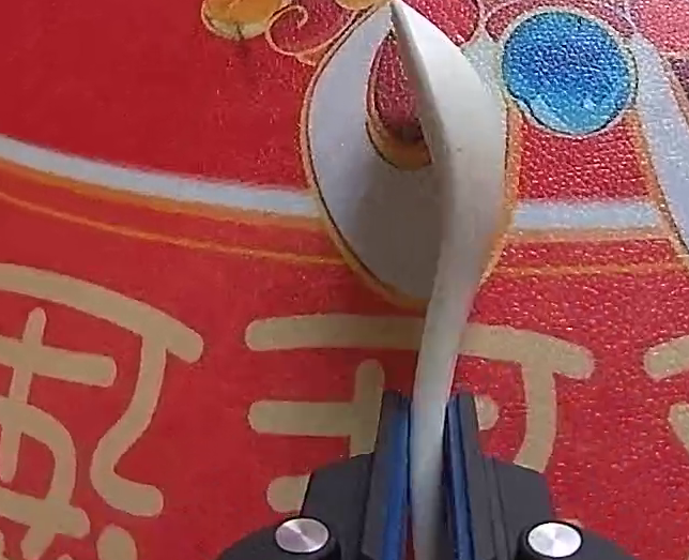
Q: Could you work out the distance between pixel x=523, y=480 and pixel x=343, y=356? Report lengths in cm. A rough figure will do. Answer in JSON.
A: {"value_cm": 5}
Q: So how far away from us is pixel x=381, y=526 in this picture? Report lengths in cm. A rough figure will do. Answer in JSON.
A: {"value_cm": 8}
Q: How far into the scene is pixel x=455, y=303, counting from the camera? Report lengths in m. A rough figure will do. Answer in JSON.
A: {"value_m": 0.12}
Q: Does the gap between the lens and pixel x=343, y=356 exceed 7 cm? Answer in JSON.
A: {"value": true}
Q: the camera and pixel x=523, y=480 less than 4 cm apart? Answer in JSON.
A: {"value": false}
